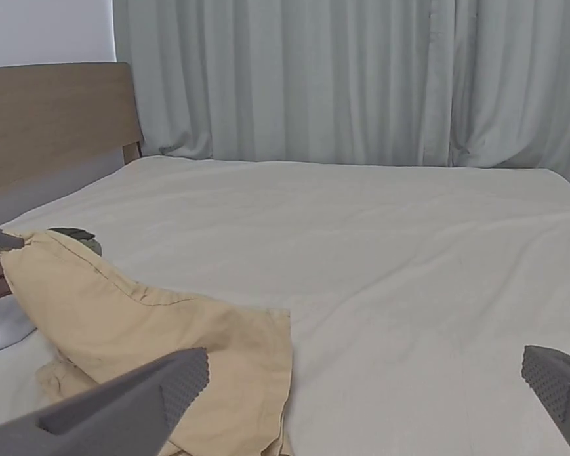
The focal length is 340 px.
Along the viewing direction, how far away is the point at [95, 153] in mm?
1415

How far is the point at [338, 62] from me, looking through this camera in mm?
1287

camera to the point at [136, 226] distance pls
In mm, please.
941

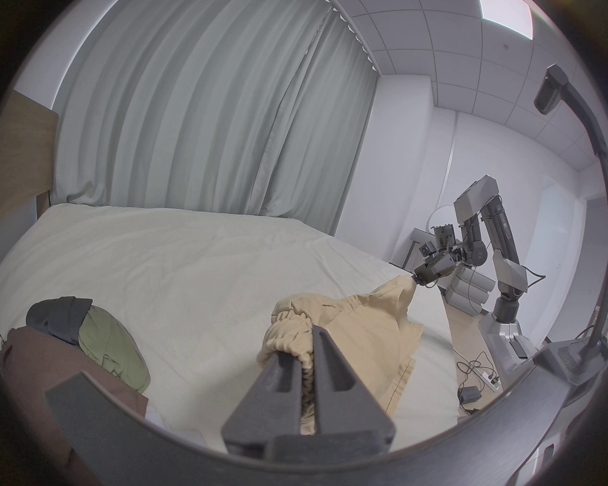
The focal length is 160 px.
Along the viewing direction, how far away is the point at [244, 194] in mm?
1252

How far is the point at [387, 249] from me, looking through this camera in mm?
2079

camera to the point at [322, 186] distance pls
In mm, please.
1825

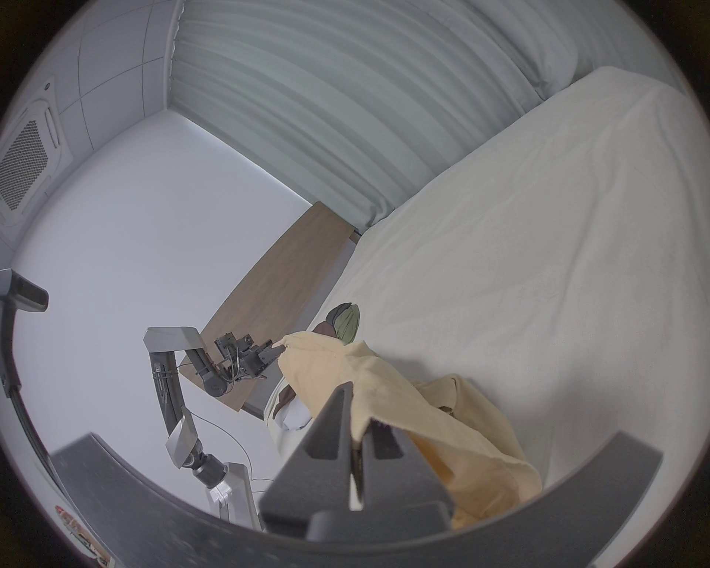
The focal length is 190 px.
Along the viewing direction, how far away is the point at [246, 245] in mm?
1159

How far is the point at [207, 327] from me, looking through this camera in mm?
857

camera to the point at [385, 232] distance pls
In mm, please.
1064

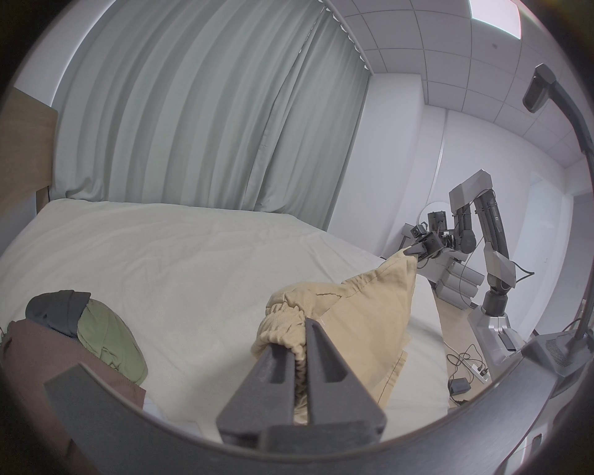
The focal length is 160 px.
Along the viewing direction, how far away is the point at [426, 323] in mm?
428

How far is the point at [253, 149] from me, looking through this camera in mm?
1161

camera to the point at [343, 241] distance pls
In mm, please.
1240

